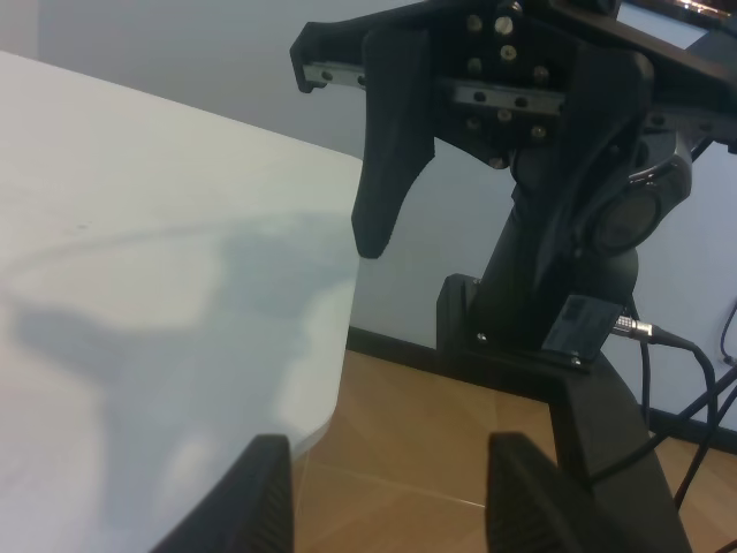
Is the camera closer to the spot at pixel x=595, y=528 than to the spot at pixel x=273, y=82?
Yes
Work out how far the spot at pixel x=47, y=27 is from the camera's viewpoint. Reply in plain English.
I'd say 1138 millimeters.
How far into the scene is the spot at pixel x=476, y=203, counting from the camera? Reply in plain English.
Roughly 1321 millimeters from the viewpoint.
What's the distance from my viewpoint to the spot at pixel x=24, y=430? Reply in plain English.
Close to 390 millimeters.
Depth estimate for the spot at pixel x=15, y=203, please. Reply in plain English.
It's about 540 millimeters away.
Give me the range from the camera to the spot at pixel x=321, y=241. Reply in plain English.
Around 607 millimeters.
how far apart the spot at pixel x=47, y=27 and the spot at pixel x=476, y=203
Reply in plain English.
~788 millimeters
